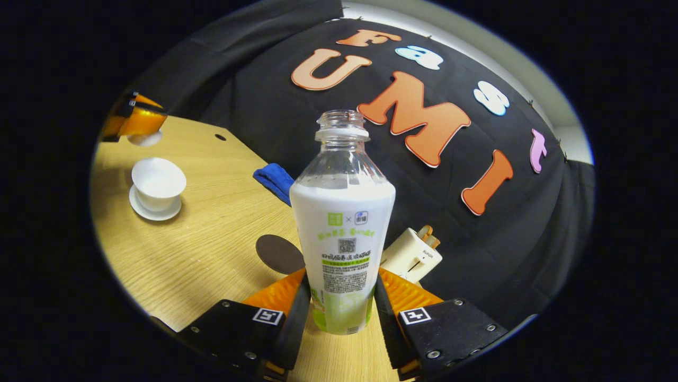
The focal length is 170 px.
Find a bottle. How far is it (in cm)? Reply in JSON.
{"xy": [342, 192], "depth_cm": 7.7}
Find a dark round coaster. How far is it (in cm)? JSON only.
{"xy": [278, 253], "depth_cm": 27.1}
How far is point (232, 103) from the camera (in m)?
0.607
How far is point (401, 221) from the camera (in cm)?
59.4
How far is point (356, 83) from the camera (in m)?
0.516
